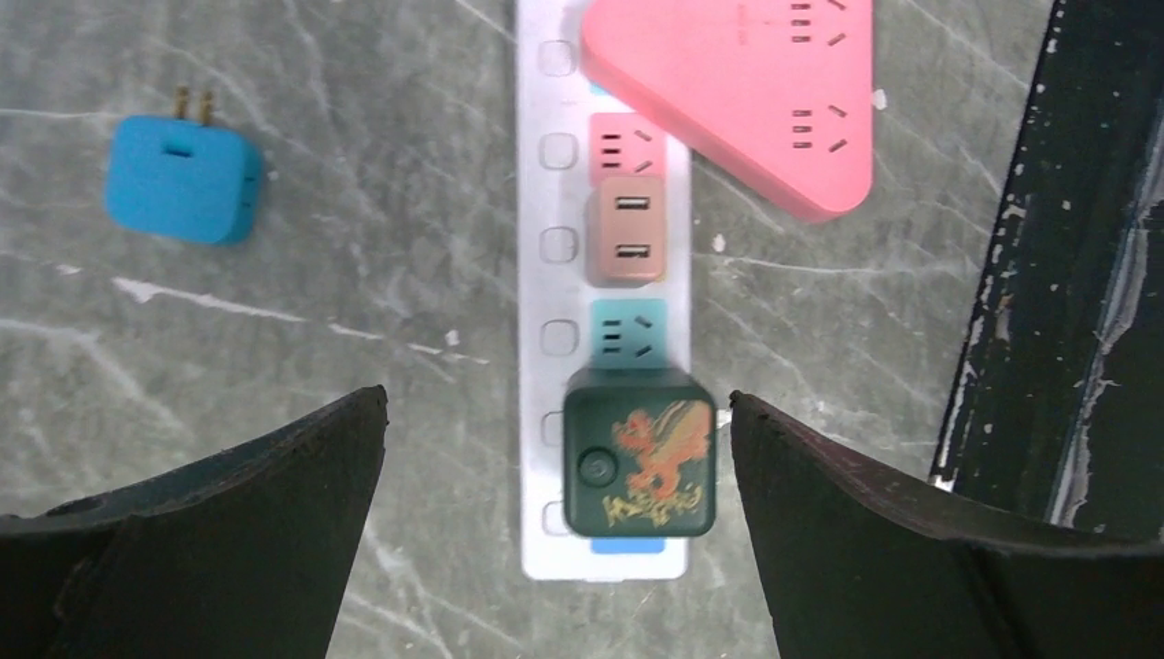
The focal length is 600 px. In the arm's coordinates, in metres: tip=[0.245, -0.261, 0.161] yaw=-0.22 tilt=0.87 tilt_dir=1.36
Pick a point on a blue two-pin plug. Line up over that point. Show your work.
Blue two-pin plug: pixel (183, 177)
Spot straight below the gripper: (570, 369)
Offset right in the image ≈ -0.189 m
Offset up in the image ≈ 0.088 m
Image right, in the arm's axes = (cos(yaw), sin(yaw)) = (cos(-0.22), sin(-0.22)) = (0.976, -0.218)
Image up, in the arm's axes = (-sin(yaw), cos(yaw)) = (0.218, 0.976)
Move = offset right × image right + offset up × image up = -0.189 × (0.976, -0.218) + 0.088 × (0.218, 0.976) = (-0.165, 0.127) m
Target = tip + move = (0.245, -0.261) + (-0.165, 0.127) = (0.080, -0.134) m
Length of the move = √((-0.165)² + 0.127²) = 0.208 m
Lined up to begin with (within 0.02 m)? 0.208 ≥ 0.02, so no
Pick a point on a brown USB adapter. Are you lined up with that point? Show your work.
Brown USB adapter: pixel (627, 231)
Spot straight below the gripper: (570, 369)
Offset right in the image ≈ 0.022 m
Offset up in the image ≈ 0.055 m
Image right, in the arm's axes = (cos(yaw), sin(yaw)) = (cos(-0.22), sin(-0.22)) = (0.976, -0.218)
Image up, in the arm's axes = (-sin(yaw), cos(yaw)) = (0.218, 0.976)
Move = offset right × image right + offset up × image up = 0.022 × (0.976, -0.218) + 0.055 × (0.218, 0.976) = (0.033, 0.049) m
Target = tip + move = (0.245, -0.261) + (0.033, 0.049) = (0.278, -0.212) m
Length of the move = √(0.033² + 0.049²) = 0.059 m
Lined up (within 0.02 m)? 0.059 ≥ 0.02, so no
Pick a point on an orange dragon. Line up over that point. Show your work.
Orange dragon: pixel (640, 455)
Spot straight below the gripper: (570, 369)
Offset right in the image ≈ 0.027 m
Offset up in the image ≈ -0.027 m
Image right, in the arm's axes = (cos(yaw), sin(yaw)) = (cos(-0.22), sin(-0.22)) = (0.976, -0.218)
Image up, in the arm's axes = (-sin(yaw), cos(yaw)) = (0.218, 0.976)
Move = offset right × image right + offset up × image up = 0.027 × (0.976, -0.218) + (-0.027) × (0.218, 0.976) = (0.020, -0.032) m
Target = tip + move = (0.245, -0.261) + (0.020, -0.032) = (0.265, -0.293) m
Length of the move = √(0.020² + (-0.032)²) = 0.038 m
Lined up to begin with (within 0.02 m)? 0.038 ≥ 0.02, so no
